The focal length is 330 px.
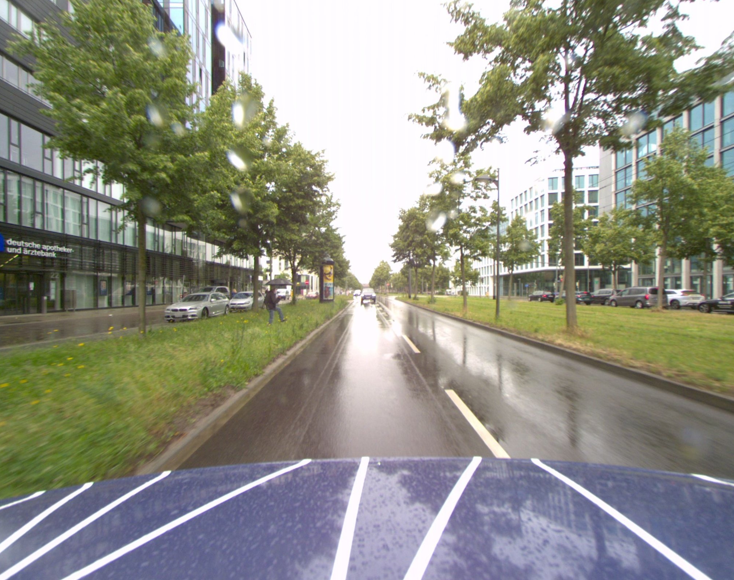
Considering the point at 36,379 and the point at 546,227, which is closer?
the point at 36,379

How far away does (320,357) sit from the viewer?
828 cm

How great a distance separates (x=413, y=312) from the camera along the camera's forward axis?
2534cm

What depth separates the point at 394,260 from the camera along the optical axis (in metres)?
37.8

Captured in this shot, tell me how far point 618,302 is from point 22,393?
35658 mm

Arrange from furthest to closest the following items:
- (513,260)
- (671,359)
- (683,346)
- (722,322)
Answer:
(513,260)
(722,322)
(683,346)
(671,359)

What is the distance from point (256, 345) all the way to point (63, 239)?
70.6 ft

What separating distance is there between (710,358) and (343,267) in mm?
42114

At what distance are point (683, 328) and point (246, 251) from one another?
1838 cm

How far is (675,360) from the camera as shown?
23.7ft

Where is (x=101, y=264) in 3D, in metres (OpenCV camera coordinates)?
(-19.34, -1.89, 24.13)

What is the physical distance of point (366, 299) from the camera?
1574 inches

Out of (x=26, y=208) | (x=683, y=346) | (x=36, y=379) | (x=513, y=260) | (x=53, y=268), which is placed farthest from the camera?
(x=513, y=260)

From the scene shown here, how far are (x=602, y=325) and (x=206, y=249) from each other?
39.7 m

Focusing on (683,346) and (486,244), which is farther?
(486,244)

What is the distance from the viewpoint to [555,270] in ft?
243

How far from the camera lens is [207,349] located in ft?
25.0

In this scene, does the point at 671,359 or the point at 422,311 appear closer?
the point at 671,359

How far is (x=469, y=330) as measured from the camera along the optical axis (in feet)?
45.1

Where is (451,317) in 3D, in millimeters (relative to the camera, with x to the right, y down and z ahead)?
(4534, 1457, 17722)

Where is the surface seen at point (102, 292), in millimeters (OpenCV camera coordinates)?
(-19538, 210, 24432)

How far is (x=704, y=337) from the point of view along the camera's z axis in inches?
412

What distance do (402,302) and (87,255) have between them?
101ft
